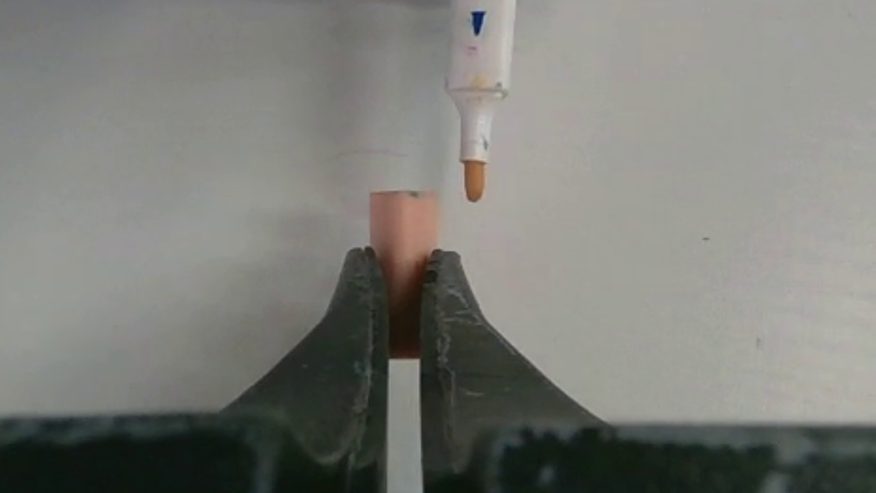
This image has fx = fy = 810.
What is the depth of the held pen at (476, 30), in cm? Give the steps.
Physical size ≈ 1.2 cm
Opposite edges: (451, 29), (513, 33)
Size in the image = sqrt((513 - 451)^2 + (33 - 29)^2) = 62 px
Depth = focal length * physical size / size in the image = 810 * 1.2 / 62 = 15.7 cm
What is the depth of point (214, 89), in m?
0.200
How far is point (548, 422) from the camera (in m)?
0.075
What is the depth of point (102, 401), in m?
0.169
